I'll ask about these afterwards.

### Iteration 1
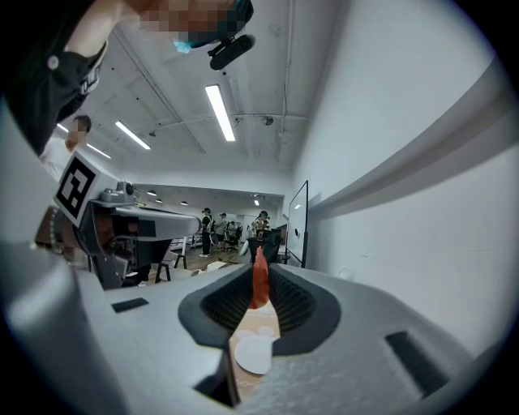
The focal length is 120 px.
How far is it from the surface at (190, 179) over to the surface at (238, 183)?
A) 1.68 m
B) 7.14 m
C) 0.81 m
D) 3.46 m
A)
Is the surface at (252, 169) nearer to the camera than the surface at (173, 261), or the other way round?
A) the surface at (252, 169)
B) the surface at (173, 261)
B)
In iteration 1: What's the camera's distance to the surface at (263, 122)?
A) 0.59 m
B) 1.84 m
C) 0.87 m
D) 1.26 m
B)

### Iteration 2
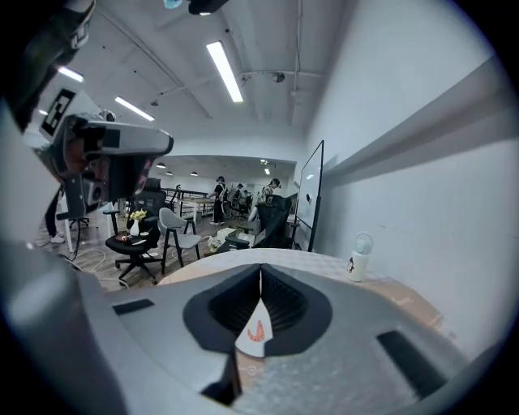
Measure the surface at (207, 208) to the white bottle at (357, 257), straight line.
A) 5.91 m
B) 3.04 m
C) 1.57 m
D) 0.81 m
A)
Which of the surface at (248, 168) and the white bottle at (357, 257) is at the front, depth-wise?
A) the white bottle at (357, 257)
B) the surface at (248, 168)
A)
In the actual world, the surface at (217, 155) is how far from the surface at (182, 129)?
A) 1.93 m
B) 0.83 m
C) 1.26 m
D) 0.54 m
A)
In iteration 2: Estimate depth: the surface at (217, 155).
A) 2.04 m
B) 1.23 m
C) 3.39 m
C)
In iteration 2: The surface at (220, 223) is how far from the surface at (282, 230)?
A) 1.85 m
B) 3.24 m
B)
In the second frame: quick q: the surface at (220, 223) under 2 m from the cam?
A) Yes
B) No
B)
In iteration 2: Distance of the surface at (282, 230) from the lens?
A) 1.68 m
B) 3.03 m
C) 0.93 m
A)
